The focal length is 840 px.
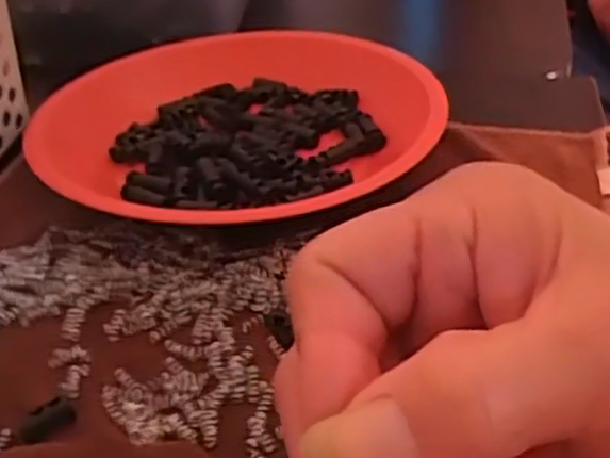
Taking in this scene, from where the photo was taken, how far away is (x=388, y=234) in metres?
0.175

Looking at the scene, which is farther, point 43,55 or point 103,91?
point 43,55

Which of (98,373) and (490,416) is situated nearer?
(490,416)

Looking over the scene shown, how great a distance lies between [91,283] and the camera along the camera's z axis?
34.8cm

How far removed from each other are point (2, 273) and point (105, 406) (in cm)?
9.7

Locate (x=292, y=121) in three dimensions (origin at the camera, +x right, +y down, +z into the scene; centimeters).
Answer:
(-0.6, -5.5, 43.5)

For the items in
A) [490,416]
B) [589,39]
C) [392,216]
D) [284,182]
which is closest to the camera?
[490,416]

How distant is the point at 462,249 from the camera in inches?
6.69

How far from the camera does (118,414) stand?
0.289 metres

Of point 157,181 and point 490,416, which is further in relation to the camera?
point 157,181

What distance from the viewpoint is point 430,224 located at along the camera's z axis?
0.566 ft

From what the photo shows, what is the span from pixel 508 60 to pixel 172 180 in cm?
58.9

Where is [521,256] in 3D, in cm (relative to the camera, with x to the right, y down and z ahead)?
(4.4, 0.5, 16.8)

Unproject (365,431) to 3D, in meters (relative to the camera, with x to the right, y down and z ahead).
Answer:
(0.011, 0.038, 0.154)

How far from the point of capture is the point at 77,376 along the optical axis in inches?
12.20

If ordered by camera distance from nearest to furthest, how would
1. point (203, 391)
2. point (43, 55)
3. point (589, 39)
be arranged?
point (203, 391), point (43, 55), point (589, 39)

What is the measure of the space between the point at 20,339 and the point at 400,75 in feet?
0.768

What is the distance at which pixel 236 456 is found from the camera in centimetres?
27.1

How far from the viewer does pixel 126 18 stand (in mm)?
539

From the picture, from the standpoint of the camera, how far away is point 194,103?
465 millimetres

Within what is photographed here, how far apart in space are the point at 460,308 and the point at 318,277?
0.101 feet

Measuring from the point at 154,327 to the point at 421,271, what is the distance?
0.177 meters

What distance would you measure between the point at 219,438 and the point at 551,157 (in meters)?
0.220
